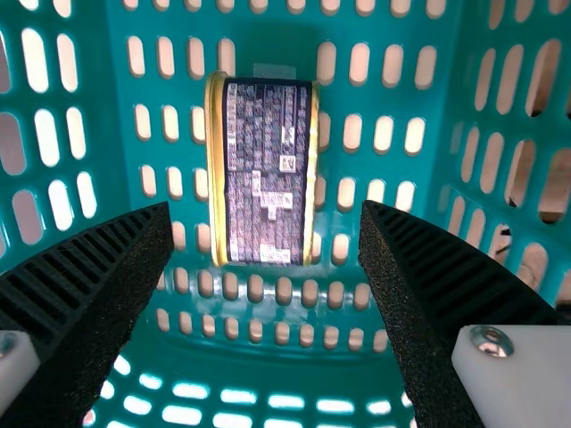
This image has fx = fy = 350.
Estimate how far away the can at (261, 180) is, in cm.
16.8
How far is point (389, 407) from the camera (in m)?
0.236
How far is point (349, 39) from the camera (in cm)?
18.6
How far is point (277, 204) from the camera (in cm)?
16.6
